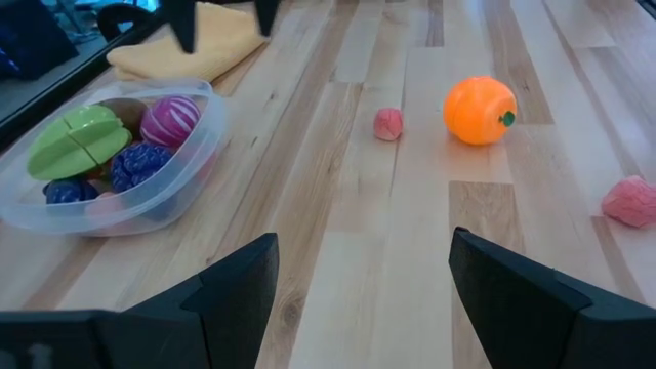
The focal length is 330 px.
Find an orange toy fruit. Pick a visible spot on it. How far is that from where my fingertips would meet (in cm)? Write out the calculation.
Where the fingertips would meet: pixel (362, 246), depth: about 11.0 cm
Orange toy fruit: pixel (482, 103), depth: about 25.9 cm
Forward = object depth - fingertip depth = 25.9 - 11.0 = 14.9 cm
Right of the fingertips: about 10.8 cm
Down from the fingertips: about -8.6 cm
Distance = sqrt(forward^2 + right^2 + down^2) = sqrt(14.9^2 + 10.8^2 + (-8.6)^2) = 20.3 cm
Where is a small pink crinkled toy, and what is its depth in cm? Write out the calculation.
Position in the image: (629, 200)
Opposite edges: (628, 177), (628, 224)
Span in pixels = 224 - 177 = 47 px
Real span: about 3.1 cm
Distance = focal length * real span / span in pixels = 330 * 3.1 / 47 = 21.8 cm
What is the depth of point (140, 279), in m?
0.24
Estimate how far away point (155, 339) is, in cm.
4.6
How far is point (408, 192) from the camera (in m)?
0.27
